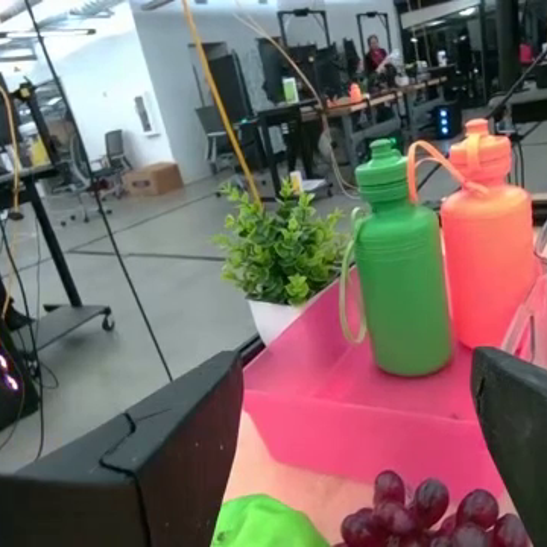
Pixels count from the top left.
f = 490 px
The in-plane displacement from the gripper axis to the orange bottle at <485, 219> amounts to 13 centimeters to the right and 3 centimeters down.
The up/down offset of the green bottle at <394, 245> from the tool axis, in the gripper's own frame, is 5 centimeters down.
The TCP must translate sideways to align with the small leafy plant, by 4 centimeters to the left.
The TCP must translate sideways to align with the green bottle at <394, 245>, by 5 centimeters to the right.
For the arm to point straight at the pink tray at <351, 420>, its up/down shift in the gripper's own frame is 13 centimeters down.
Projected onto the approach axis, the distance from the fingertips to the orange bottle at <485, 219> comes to 28 centimeters.
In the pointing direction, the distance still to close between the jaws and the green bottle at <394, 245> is 27 centimeters.
